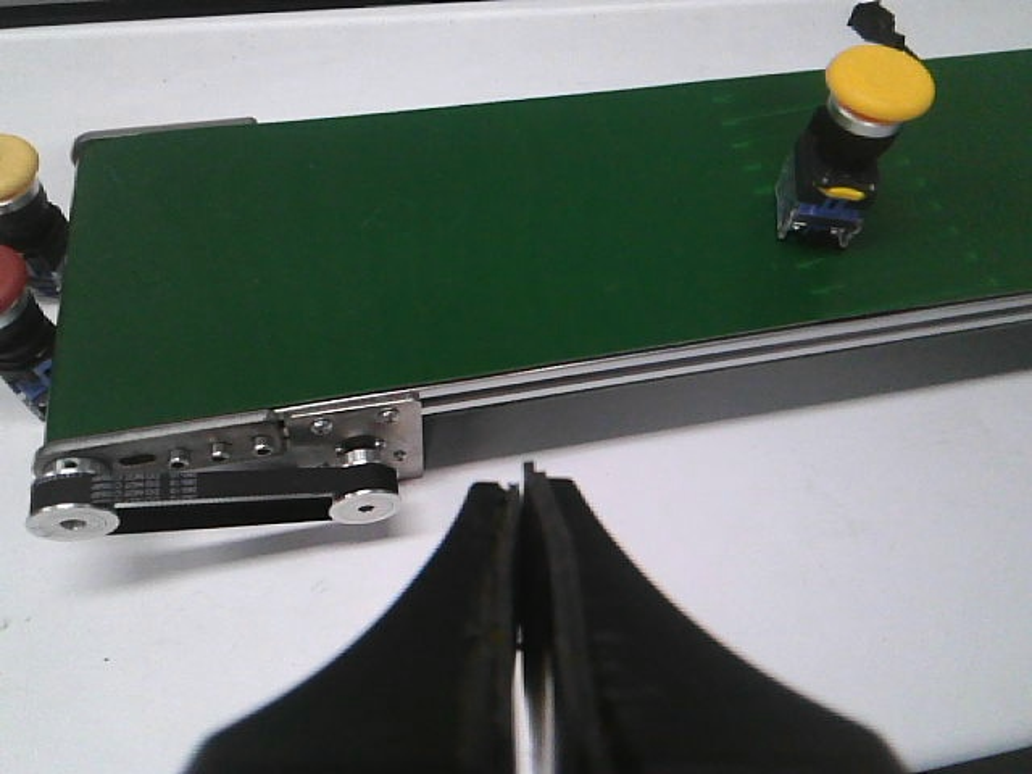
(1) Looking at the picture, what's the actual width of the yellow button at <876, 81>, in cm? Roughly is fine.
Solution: 4 cm
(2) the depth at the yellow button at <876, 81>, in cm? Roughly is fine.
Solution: 29 cm
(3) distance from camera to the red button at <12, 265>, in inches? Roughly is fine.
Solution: 12 in
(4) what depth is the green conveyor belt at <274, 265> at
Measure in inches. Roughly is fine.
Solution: 13 in
